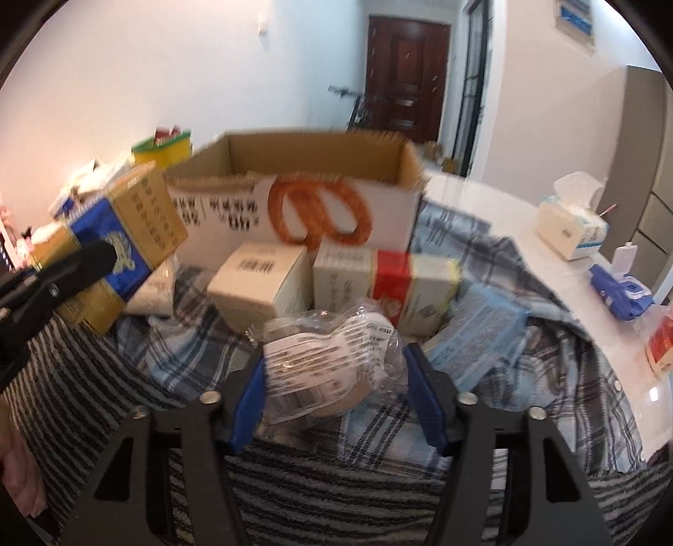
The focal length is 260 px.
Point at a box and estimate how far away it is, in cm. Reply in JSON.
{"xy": [414, 287], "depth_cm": 14.6}
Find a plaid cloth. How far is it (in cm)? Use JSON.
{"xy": [188, 351], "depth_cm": 15.3}
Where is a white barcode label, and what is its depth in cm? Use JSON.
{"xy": [255, 266], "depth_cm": 15.5}
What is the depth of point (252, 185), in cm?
15.3
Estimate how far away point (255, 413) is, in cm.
8.2
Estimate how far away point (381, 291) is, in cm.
15.1
